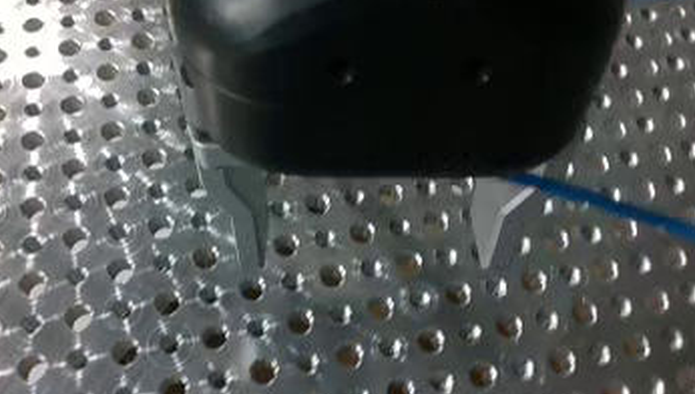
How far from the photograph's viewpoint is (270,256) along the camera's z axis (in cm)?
21.5

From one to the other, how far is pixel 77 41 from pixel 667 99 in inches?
9.80

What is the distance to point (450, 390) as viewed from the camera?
0.200 meters

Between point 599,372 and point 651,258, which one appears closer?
point 599,372

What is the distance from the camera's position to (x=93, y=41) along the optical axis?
0.252 metres

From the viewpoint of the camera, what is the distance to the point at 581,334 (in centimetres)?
21.3

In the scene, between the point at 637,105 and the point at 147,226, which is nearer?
the point at 147,226

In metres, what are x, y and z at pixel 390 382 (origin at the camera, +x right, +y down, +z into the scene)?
(0.014, 0.061, 0.199)

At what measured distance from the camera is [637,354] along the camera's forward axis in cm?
21.2

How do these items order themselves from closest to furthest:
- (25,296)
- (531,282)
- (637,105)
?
(25,296), (531,282), (637,105)

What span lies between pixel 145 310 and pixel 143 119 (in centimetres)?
7.7

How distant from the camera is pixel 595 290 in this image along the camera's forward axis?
0.728ft

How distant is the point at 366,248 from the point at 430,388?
53 millimetres

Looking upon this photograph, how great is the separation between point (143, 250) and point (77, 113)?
0.212 ft

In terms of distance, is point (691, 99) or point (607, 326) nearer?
point (607, 326)

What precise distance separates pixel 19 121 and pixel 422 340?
17.1cm

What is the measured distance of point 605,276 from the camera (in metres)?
0.225

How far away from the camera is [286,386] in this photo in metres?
0.195

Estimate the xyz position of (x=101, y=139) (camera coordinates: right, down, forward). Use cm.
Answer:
(-9.3, -2.2, 23.1)

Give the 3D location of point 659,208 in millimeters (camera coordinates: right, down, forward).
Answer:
(121, 4, 241)

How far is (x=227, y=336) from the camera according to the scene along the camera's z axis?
0.200 m

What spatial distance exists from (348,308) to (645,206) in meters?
0.125

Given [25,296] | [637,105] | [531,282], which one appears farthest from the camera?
[637,105]
